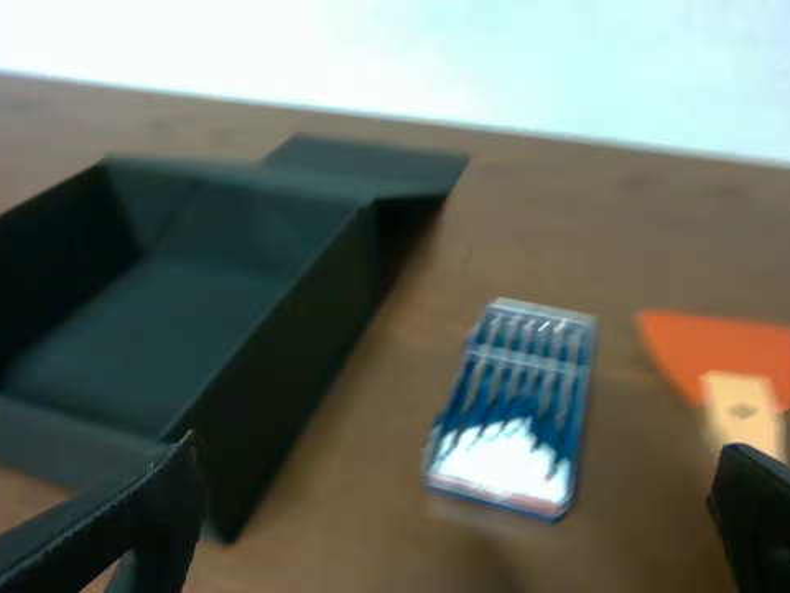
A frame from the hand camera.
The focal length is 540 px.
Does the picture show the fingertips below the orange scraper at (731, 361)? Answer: yes
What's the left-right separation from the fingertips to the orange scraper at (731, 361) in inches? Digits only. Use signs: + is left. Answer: -6.6
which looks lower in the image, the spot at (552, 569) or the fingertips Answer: the spot at (552, 569)
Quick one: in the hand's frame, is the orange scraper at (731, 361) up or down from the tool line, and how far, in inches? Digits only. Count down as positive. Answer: 4.0
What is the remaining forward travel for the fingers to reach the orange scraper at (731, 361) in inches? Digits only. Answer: 8.2
